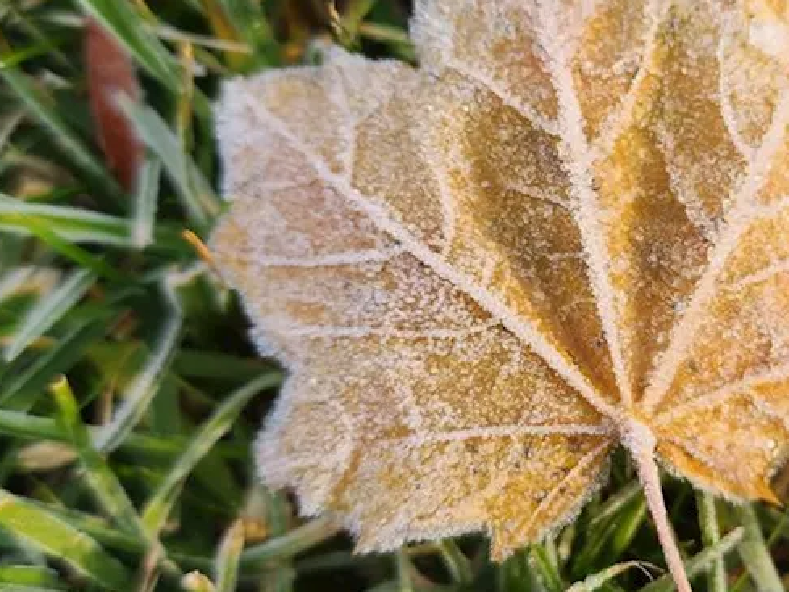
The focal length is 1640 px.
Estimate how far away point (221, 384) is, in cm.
20.2
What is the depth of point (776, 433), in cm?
17.4
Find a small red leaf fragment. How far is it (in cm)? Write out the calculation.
Pixel: (112, 100)
Edge pixels: (96, 21), (128, 189)
Apparent span = sqrt((128 - 96)**2 + (189 - 21)**2) = 171 px
Real span ~ 2.1 cm
Distance = focal length * real span / apparent span = 1640 * 2.1 / 171 = 20.1 cm
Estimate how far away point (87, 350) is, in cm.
19.8
